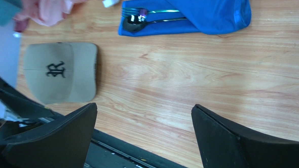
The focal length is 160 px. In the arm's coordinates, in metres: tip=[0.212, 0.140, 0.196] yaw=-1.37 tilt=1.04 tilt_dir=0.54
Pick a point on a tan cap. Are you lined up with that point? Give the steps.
Tan cap: pixel (60, 76)
Where the gripper would land if lowered straight down: (193, 101)
Error right in the picture ≈ -0.321 m
Error up in the picture ≈ 0.064 m
Picture right, in the arm's axes = (cos(yaw), sin(yaw)) = (cos(-1.37), sin(-1.37)) = (0.199, -0.980)
Picture up, in the arm's axes = (-sin(yaw), cos(yaw)) = (0.980, 0.199)
Move = error right * picture right + error up * picture up = -0.321 * (0.199, -0.980) + 0.064 * (0.980, 0.199) = (-0.001, 0.327) m
Goal = tip + move = (0.212, 0.140) + (-0.001, 0.327) = (0.211, 0.467) m
Length of the move = sqrt((-0.001)^2 + 0.327^2) = 0.327 m
Lined up (within 0.02 m)? 0.327 >= 0.02, so no
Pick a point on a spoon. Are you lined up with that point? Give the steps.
Spoon: pixel (133, 24)
Where the gripper would land if lowered straight down: (193, 101)
Error right in the picture ≈ -0.112 m
Error up in the picture ≈ 0.165 m
Picture right, in the arm's axes = (cos(yaw), sin(yaw)) = (cos(-1.37), sin(-1.37)) = (0.199, -0.980)
Picture up, in the arm's axes = (-sin(yaw), cos(yaw)) = (0.980, 0.199)
Move = error right * picture right + error up * picture up = -0.112 * (0.199, -0.980) + 0.165 * (0.980, 0.199) = (0.139, 0.143) m
Goal = tip + move = (0.212, 0.140) + (0.139, 0.143) = (0.351, 0.283) m
Length of the move = sqrt(0.139^2 + 0.143^2) = 0.199 m
Lined up (within 0.02 m)? 0.199 >= 0.02, so no
